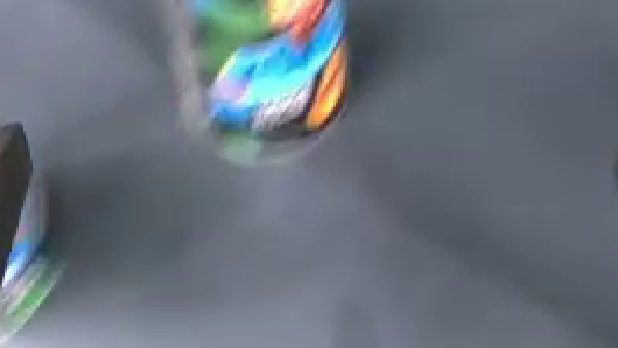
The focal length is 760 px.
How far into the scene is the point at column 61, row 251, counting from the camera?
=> 28.1 cm
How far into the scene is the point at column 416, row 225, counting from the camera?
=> 28.4 cm
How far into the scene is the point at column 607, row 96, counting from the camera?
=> 31.3 cm
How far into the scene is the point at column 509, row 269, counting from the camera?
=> 27.5 cm
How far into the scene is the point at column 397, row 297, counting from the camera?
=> 27.0 cm
